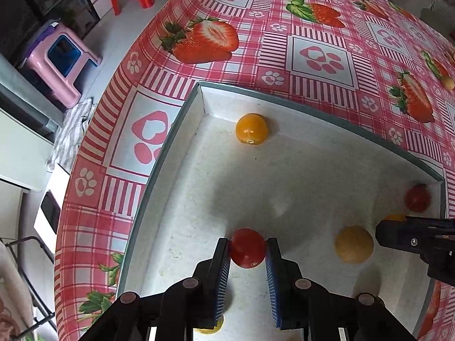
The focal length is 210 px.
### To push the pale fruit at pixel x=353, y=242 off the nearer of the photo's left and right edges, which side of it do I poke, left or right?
Left

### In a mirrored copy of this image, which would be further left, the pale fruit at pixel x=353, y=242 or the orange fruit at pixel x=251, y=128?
The pale fruit

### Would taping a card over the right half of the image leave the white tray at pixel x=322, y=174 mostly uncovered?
No

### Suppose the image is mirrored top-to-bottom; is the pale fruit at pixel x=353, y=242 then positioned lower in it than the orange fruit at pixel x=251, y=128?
No

